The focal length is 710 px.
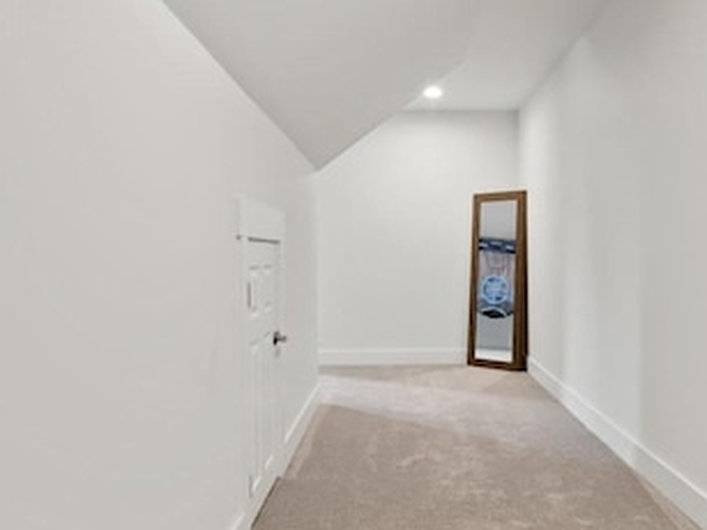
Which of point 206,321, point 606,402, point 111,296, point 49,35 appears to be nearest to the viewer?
point 49,35

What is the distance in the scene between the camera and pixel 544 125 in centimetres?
541

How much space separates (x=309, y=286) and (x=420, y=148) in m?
2.56

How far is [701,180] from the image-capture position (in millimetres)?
2513

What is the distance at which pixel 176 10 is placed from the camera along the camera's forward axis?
170cm

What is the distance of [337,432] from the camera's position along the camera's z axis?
4.14 metres

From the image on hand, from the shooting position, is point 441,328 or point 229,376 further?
point 441,328

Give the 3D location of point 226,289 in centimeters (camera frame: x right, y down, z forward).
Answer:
(-38, 7, 225)

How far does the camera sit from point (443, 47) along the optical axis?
3.72m

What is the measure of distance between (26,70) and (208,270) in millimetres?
1075

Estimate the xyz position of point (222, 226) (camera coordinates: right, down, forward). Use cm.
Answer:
(-39, -12, 221)

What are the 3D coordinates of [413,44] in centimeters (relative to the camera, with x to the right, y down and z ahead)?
(29, -102, 328)

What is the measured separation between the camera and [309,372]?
4.64 meters

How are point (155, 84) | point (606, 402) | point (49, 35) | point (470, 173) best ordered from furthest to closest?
point (470, 173) > point (606, 402) > point (155, 84) > point (49, 35)

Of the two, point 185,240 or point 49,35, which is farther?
point 185,240

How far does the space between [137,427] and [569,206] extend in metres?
3.74

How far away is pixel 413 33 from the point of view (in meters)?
3.09

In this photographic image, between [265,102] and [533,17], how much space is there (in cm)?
196

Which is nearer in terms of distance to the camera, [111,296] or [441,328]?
[111,296]

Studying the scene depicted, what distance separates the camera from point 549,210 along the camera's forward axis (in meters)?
5.34

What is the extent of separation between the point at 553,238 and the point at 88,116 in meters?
4.42

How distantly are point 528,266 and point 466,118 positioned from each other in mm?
1578

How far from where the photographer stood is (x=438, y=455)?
3577 millimetres
